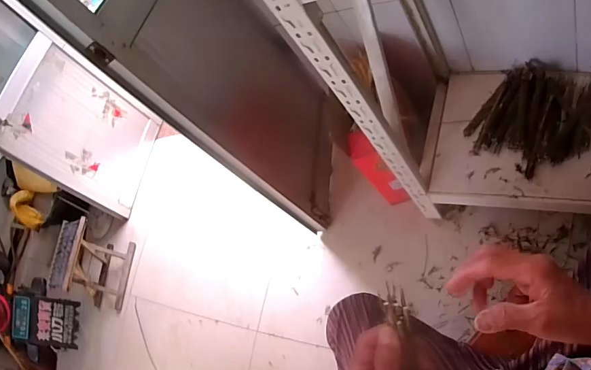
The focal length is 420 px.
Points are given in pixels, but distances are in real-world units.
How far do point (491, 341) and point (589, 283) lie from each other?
176 millimetres

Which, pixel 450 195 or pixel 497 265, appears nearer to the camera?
pixel 497 265

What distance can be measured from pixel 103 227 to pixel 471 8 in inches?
84.41

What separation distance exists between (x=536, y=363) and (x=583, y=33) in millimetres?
879

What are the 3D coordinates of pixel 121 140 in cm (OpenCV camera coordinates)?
(-98.0, -27.3, 218.7)

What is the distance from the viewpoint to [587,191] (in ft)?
2.638

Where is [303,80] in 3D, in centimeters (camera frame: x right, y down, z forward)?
(1.6, -36.4, 143.2)

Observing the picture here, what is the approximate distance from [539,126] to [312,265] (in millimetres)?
803

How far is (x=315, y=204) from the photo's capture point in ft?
4.294

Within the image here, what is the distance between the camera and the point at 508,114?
97.1 centimetres

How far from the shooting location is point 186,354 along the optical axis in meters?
1.473

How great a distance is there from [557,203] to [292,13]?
2.400 feet

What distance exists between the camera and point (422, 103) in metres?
1.193

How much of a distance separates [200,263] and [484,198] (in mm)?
1123

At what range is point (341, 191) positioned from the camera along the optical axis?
1400 mm

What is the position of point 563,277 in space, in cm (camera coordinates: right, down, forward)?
(20.8, 6.9, 27.2)

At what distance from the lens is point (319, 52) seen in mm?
650

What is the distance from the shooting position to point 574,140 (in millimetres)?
839

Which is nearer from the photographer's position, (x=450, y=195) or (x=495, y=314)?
(x=495, y=314)

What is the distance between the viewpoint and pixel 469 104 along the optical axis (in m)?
1.075
